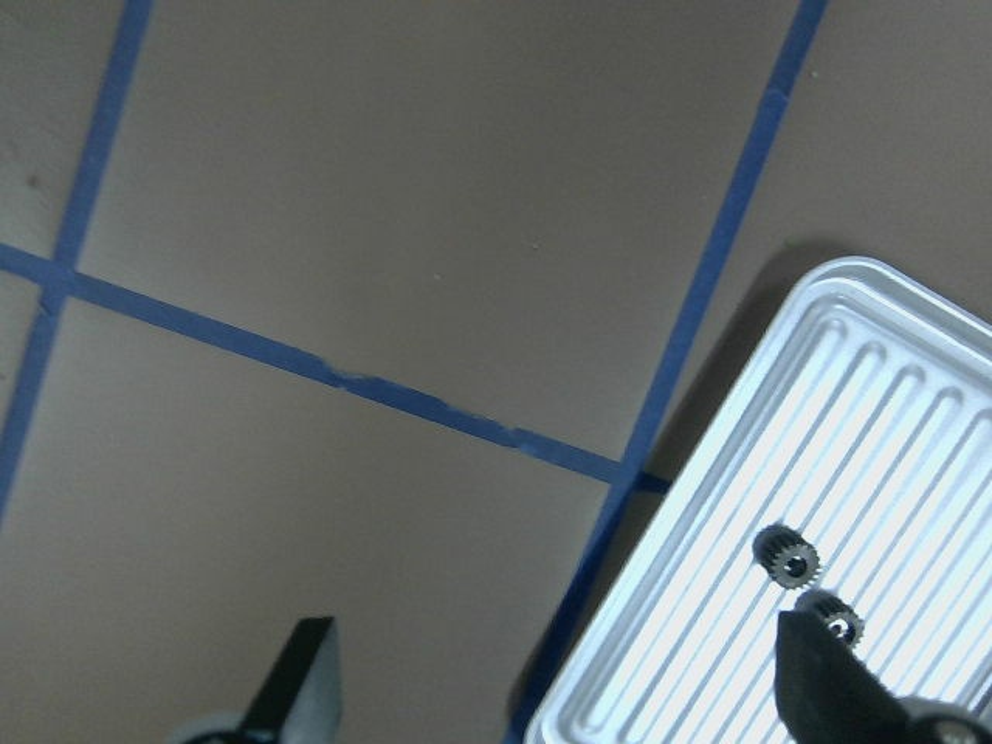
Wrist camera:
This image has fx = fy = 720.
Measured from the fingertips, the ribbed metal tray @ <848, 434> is 20 centimeters away.
